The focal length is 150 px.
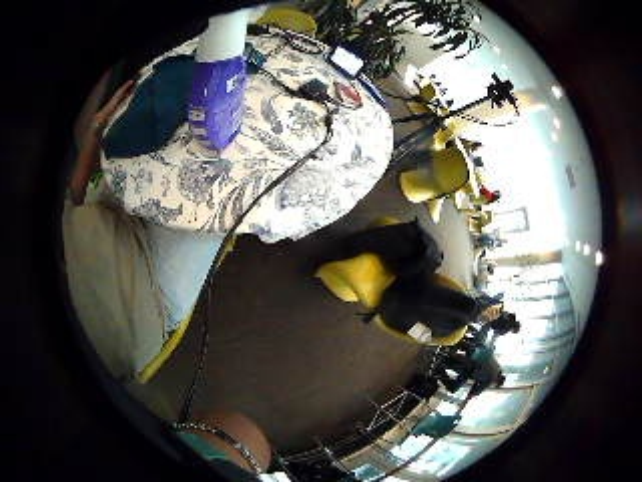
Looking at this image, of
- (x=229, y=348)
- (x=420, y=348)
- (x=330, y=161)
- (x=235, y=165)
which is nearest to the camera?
(x=235, y=165)

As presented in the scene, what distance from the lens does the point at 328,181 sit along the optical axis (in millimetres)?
270

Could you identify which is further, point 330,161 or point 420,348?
point 420,348

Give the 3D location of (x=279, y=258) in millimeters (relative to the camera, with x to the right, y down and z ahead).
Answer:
(-291, 164, 929)

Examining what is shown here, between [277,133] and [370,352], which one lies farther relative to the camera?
[370,352]

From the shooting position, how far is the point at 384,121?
38.7 centimetres

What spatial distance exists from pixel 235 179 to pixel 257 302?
0.871 m

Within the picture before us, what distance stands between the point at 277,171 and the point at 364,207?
974mm

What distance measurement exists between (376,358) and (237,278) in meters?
1.205

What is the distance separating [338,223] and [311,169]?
2.657ft

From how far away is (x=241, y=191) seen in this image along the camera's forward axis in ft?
0.648

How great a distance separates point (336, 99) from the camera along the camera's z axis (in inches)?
11.88

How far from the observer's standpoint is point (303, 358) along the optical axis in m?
0.816

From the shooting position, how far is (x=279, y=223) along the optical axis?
0.226 m

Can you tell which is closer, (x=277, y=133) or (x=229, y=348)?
(x=277, y=133)

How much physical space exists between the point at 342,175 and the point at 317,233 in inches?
28.86

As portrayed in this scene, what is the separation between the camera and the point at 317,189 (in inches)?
10.16

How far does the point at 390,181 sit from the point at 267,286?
1.234 m

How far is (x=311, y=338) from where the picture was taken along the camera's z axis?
2.831ft

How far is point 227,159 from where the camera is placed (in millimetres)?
189

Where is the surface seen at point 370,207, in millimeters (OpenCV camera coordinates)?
(341, -187, 1134)

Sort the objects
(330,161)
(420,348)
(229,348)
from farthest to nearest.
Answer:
(420,348), (229,348), (330,161)

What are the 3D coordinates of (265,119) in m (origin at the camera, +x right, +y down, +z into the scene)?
(-0.108, -0.204, 0.221)
